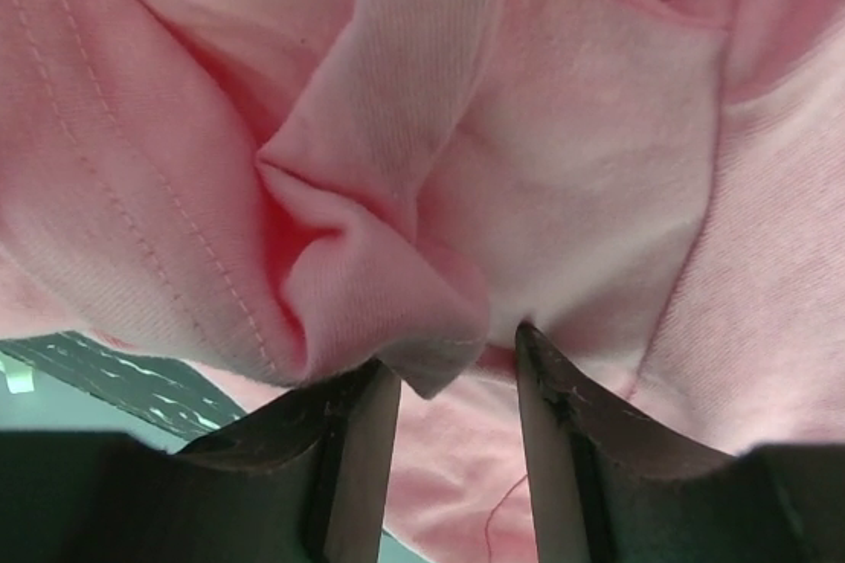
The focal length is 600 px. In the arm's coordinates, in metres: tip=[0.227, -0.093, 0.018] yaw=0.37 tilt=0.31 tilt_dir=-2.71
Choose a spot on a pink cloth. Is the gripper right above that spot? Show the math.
Pink cloth: pixel (302, 131)
Spot straight below the gripper: (458, 336)
Offset right in the image ≈ -0.020 m
Offset up in the image ≈ 0.071 m
Image right, in the arm's axes = (cos(yaw), sin(yaw)) = (cos(0.37), sin(0.37)) = (0.932, 0.362)
Image up, in the arm's axes = (-sin(yaw), cos(yaw)) = (-0.362, 0.932)
Move = offset right × image right + offset up × image up = -0.020 × (0.932, 0.362) + 0.071 × (-0.362, 0.932) = (-0.044, 0.059) m
Target = tip + move = (0.227, -0.093) + (-0.044, 0.059) = (0.183, -0.034) m
Distance to move = √((-0.044)² + 0.059²) = 0.074 m
Lined up (within 0.02 m)? 0.074 ≥ 0.02, so no
